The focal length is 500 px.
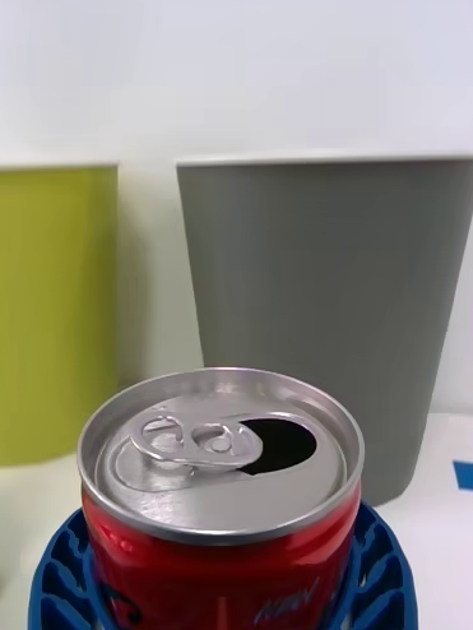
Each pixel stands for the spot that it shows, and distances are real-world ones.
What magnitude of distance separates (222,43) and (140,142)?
111 millimetres

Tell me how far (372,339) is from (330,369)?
3.0cm

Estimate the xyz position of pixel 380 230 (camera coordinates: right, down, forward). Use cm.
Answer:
(7.7, -4.5, 27.0)

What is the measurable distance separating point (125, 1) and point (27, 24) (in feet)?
0.320

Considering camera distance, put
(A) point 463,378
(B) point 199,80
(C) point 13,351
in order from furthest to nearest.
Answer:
(A) point 463,378, (B) point 199,80, (C) point 13,351

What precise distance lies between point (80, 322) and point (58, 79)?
0.242 m

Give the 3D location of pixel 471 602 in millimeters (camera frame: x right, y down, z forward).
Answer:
(131, 161, 275)

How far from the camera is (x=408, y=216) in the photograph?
0.888ft

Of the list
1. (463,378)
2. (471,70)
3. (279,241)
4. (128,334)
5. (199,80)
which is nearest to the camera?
(279,241)

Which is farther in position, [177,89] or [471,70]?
[177,89]

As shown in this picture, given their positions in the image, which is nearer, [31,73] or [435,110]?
[435,110]

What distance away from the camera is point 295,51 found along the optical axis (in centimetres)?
42.2

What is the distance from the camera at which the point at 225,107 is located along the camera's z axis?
17.58 inches

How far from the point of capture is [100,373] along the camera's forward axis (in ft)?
1.392

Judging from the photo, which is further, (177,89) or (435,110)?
(177,89)

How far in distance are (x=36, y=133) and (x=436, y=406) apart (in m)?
0.475

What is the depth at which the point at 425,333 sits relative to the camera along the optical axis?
12.45 inches

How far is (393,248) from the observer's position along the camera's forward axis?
0.277 metres

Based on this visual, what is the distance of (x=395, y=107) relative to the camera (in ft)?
1.379

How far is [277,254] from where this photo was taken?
28.1 cm

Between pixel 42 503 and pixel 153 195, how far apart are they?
28.9 cm

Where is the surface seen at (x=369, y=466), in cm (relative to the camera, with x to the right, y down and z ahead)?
(8.8, 10.1, 33.2)

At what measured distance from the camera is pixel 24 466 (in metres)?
0.403
